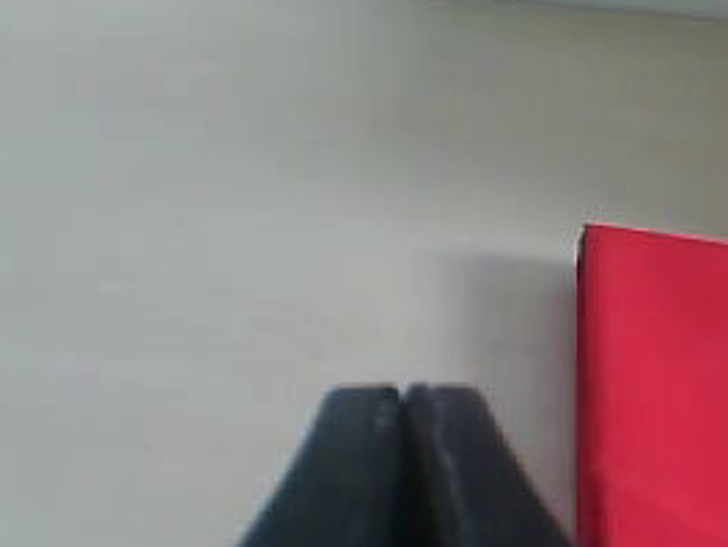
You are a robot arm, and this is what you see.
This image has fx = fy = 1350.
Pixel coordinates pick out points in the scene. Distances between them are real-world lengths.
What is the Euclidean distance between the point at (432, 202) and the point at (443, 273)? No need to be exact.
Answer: It comes to 2 inches.
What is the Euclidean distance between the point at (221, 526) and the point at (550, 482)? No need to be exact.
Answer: It comes to 4 inches.
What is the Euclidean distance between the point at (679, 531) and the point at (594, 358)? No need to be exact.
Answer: It comes to 3 inches.
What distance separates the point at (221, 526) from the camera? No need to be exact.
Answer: Depth: 15 inches.
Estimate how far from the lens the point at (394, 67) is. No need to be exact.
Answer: Roughly 24 inches.
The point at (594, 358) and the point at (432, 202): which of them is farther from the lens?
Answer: The point at (432, 202) is the farther one.
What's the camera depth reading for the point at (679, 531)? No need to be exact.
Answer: It's roughly 15 inches from the lens.
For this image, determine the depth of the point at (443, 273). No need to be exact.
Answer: Depth: 19 inches.
